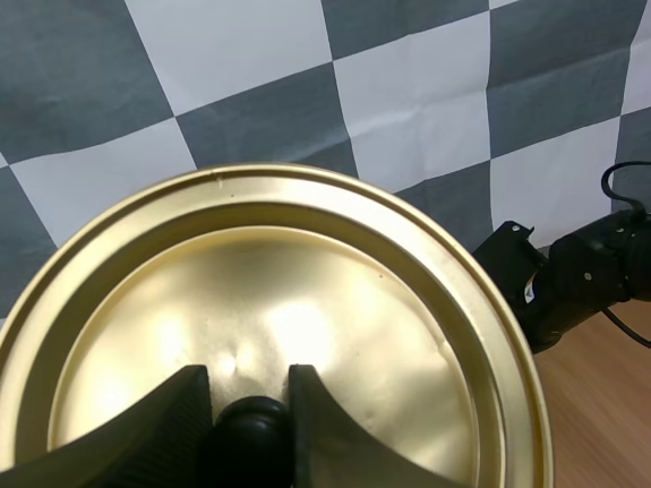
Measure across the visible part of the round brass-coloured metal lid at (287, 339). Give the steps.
Physical span ≈ 16.9 cm
Edges: (14, 308), (533, 368)
Apparent span = √((533 − 14)² + (368 − 308)²) = 522 px
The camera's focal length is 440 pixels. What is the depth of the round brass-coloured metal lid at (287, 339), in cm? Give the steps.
Distance = focal length × physical span / apparent span = 440 × 16.9 / 522 = 14.2 cm
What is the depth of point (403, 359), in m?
0.151
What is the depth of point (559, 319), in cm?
38.0
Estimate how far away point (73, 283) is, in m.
0.148
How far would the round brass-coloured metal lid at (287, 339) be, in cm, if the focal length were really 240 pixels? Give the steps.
Distance = focal length × physical span / apparent span = 240 × 16.9 / 522 = 7.8 cm
